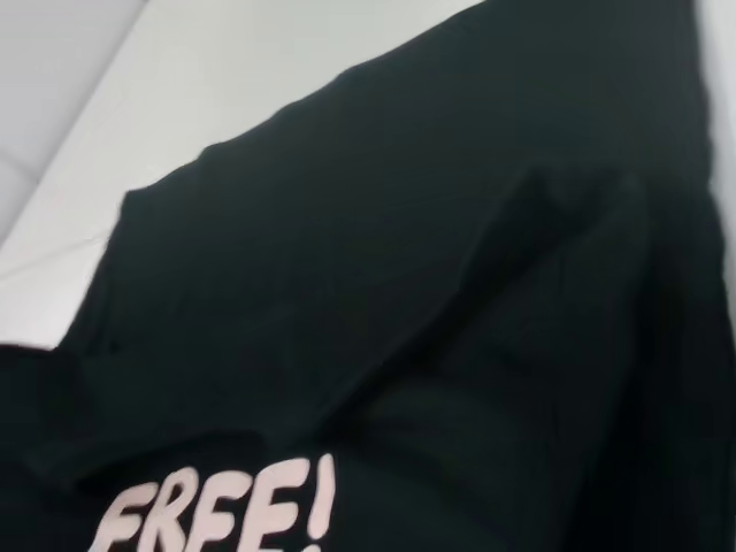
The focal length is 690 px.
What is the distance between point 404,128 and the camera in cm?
43.5

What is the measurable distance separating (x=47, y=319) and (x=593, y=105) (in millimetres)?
529

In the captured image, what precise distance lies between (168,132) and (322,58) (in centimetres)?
22.9

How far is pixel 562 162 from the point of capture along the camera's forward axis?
12.88 inches

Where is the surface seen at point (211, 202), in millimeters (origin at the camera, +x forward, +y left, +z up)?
(526, 123, 57)

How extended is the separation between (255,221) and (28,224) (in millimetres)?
536

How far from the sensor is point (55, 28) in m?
1.02

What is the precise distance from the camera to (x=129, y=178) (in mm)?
733

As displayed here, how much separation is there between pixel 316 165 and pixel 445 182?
0.376 feet

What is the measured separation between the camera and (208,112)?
2.278ft

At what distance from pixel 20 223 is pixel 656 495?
34.71 inches

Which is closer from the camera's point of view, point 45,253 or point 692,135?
point 692,135

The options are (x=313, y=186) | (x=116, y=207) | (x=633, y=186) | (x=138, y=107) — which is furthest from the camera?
(x=138, y=107)

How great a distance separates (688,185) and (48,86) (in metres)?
0.96

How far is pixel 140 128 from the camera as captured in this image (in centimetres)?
80.6

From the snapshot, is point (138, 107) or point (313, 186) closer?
point (313, 186)

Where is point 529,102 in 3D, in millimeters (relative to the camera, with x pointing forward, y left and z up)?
(380, -84, 95)

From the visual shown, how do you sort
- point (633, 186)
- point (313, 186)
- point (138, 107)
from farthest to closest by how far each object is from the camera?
point (138, 107) → point (313, 186) → point (633, 186)

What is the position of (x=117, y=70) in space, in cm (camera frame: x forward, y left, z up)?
(103.5, 37.8, 30.6)

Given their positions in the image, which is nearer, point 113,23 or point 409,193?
point 409,193

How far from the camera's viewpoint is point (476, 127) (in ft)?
1.30

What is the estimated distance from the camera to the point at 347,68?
53.1cm

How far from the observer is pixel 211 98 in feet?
2.34
